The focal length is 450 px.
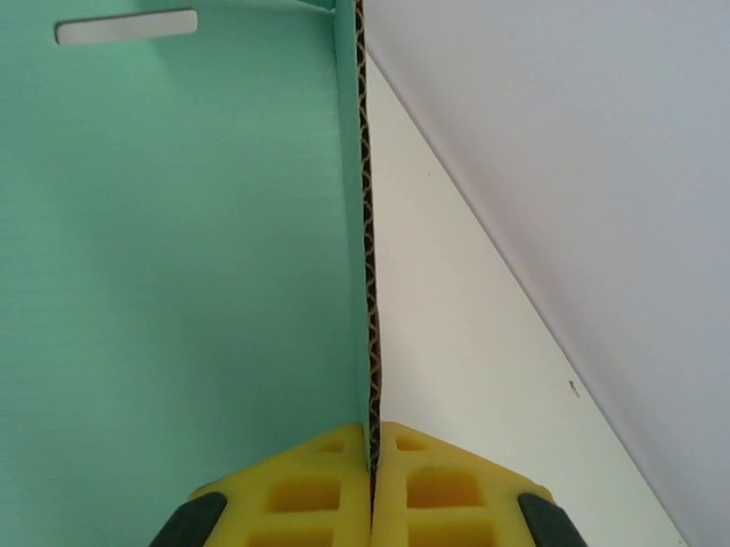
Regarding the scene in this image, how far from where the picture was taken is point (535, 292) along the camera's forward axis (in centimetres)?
51.6

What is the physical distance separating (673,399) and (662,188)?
22.3cm

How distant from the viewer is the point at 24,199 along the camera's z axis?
0.389 ft

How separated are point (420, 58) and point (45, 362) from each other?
50.7 centimetres

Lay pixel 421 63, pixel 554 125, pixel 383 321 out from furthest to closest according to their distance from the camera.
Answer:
pixel 421 63
pixel 554 125
pixel 383 321

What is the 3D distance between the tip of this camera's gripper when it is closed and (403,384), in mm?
228

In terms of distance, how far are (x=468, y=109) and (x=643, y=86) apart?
171 millimetres

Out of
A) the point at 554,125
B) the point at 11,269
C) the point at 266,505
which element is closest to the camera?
the point at 266,505

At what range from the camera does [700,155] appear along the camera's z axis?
15.00 inches

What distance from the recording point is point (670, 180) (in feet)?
1.31

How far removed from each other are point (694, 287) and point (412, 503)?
0.46 metres

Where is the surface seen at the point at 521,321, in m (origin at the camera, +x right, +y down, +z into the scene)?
(0.158, 0.050, 0.453)

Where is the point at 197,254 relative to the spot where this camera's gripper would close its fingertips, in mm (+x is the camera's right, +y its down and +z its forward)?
(-48, -41, 31)

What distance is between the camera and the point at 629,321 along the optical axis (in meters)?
0.46

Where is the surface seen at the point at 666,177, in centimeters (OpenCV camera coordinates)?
(27.3, -8.7, 40.1)

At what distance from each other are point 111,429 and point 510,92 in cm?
47.3

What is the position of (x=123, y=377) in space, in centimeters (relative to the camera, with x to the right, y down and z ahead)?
(-6.2, 2.7, 11.2)

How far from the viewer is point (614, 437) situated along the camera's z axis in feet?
1.52

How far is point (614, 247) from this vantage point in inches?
17.70

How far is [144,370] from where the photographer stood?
113 mm

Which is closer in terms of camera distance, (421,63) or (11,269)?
(11,269)

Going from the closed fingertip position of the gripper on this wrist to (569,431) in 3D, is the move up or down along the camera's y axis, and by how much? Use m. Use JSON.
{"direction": "down", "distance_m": 0.114}

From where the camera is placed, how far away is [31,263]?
0.376 ft

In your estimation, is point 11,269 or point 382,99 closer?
point 11,269

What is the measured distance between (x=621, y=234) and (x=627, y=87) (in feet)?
0.45

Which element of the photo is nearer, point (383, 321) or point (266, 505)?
point (266, 505)

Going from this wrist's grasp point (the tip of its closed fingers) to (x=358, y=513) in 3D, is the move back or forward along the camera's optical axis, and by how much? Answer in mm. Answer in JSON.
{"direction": "back", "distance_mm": 34}
